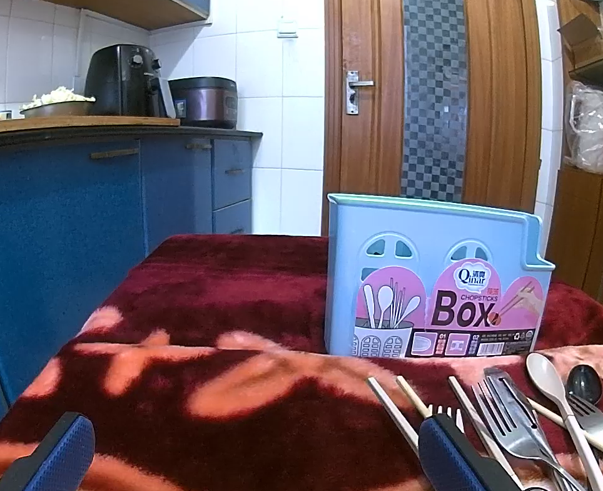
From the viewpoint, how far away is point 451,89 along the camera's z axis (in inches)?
52.92

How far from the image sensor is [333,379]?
229mm

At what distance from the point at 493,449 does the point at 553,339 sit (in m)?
0.23

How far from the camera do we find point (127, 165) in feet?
2.52

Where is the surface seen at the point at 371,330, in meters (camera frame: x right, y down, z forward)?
(0.050, 0.059, 0.267)

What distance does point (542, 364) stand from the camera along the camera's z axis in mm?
236

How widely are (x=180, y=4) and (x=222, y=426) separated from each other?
4.975 ft

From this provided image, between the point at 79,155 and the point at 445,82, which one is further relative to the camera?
the point at 445,82

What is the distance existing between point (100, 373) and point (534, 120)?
1.61 meters

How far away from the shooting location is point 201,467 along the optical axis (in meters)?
0.15

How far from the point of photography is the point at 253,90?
1.50 m

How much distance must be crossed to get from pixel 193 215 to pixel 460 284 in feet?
3.12

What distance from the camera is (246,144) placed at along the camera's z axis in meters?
1.47

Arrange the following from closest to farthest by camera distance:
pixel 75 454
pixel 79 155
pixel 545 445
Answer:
1. pixel 75 454
2. pixel 545 445
3. pixel 79 155

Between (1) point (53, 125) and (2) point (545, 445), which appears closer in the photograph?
(2) point (545, 445)

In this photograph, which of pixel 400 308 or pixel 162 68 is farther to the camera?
pixel 162 68

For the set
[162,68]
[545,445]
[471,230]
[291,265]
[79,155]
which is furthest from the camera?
[162,68]

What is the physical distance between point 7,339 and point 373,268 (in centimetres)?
56.4

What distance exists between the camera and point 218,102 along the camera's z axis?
132.7 cm

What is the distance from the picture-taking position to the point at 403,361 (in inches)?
10.06

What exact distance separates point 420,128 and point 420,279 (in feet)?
4.28

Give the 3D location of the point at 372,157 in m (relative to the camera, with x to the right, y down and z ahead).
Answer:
(0.280, -0.347, 1.473)

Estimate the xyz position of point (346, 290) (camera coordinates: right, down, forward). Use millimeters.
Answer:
(32, 30, 265)
